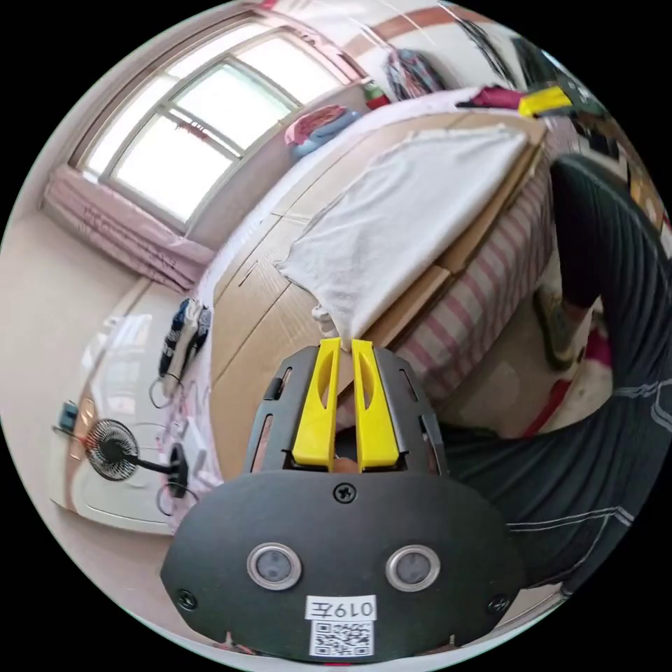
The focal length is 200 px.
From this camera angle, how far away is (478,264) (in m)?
0.278

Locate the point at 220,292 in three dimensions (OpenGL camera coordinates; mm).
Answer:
(-776, 319, -1115)

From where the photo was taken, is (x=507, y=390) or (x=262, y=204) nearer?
(x=507, y=390)

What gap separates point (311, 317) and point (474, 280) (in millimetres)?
330

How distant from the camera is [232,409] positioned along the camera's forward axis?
0.489 m

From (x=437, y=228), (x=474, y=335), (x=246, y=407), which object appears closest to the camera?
(x=437, y=228)

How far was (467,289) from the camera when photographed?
28.5cm

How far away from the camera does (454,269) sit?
275 mm

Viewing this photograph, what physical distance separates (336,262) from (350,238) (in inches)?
3.01

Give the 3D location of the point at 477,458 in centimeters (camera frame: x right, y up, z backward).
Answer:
(20.2, -17.2, -21.8)

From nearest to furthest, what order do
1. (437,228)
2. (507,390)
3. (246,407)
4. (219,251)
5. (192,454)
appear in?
1. (437,228)
2. (246,407)
3. (192,454)
4. (507,390)
5. (219,251)

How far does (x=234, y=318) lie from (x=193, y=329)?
0.456 m

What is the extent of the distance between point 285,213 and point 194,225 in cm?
229.2

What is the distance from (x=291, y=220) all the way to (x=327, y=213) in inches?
13.77

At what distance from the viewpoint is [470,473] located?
0.642ft

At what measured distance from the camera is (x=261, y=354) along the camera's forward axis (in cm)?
49.4

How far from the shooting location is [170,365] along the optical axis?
3.067 ft

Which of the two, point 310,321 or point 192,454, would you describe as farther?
point 192,454

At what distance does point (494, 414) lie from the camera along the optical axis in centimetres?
70.9

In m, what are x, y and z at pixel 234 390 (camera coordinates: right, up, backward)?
(-0.306, -0.141, -0.516)

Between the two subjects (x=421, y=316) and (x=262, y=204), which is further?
(x=262, y=204)

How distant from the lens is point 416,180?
1.245ft

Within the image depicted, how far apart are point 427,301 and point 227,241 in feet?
9.241
